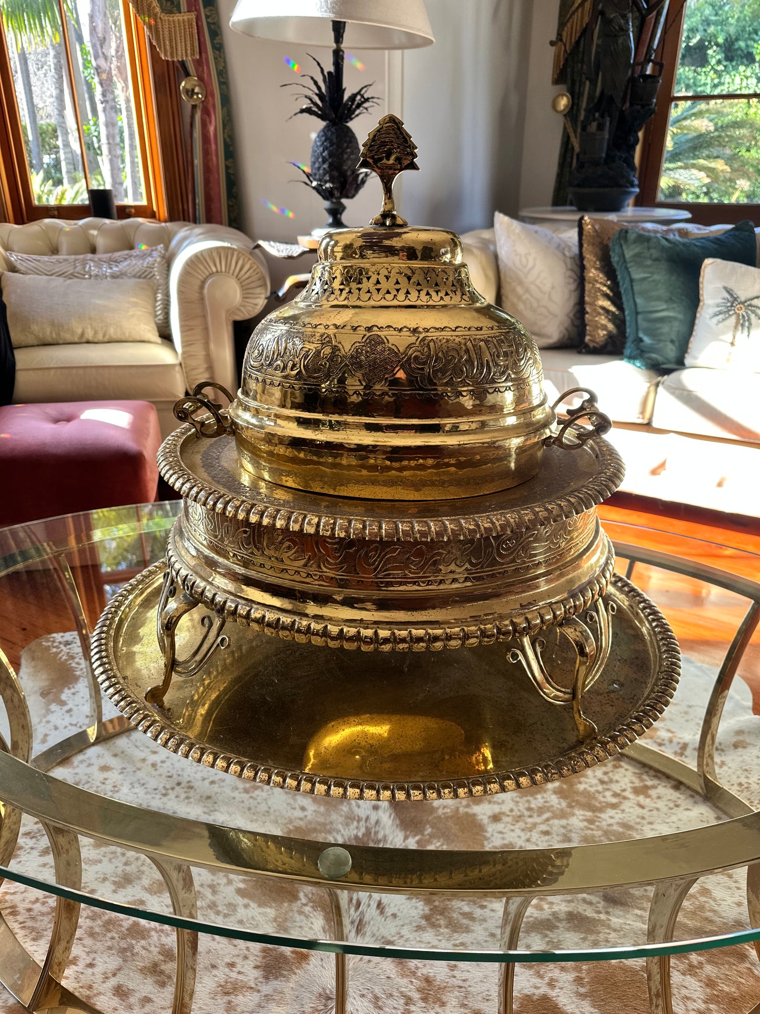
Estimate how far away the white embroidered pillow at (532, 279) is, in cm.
206.6
